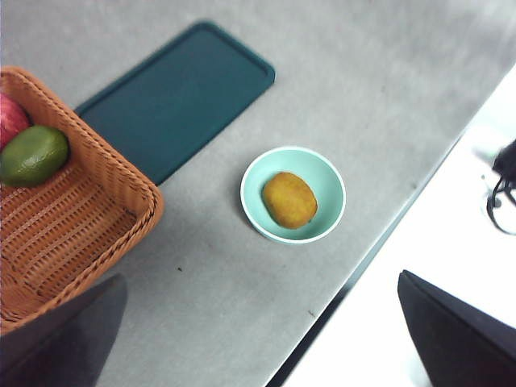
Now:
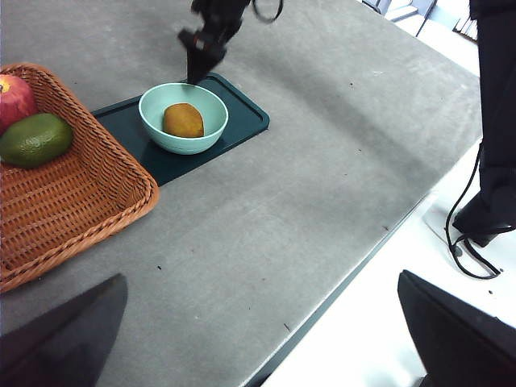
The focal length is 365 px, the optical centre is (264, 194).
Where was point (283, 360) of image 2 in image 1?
[310, 347]
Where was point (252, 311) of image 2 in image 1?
[275, 302]
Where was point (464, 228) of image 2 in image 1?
[504, 172]
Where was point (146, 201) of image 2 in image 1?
[151, 214]
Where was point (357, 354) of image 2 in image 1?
[384, 332]
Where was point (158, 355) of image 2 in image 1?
[191, 357]
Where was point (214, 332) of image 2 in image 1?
[240, 328]
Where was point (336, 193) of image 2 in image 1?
[356, 152]
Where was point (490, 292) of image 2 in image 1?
out of view
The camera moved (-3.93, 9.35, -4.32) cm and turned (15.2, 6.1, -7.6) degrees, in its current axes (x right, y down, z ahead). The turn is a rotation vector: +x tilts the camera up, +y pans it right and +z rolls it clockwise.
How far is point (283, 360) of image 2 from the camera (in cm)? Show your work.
In image 1: (310, 347)
Lens distortion: small
Without the rotation = (310, 347) rotated by (-15.2, -6.1, 7.6) degrees = (244, 480)
Shift in y = 480 - 360 = 120 px
Pixels from centre = 480 - 194 = 286 px
Depth = (focal length · move down - pixels from centre · move ahead) / shift = (365 · 9.35 - 286 · (-4.32)) / 120 = (3412.75 - (-1235.52)) / 120 = 4648.27 / 120 = 38.7 cm
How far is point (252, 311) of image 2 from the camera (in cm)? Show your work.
In image 1: (275, 302)
Lens distortion: small
Without the rotation = (275, 302) rotated by (-15.2, -6.1, 7.6) degrees = (212, 418)
Shift in y = 418 - 311 = 107 px
Pixels from centre = 418 - 194 = 224 px
Depth = (focal length · move down - pixels from centre · move ahead) / shift = (365 · 9.35 - 224 · (-4.32)) / 107 = (3412.75 - (-967.68)) / 107 = 4380.43 / 107 = 40.9 cm
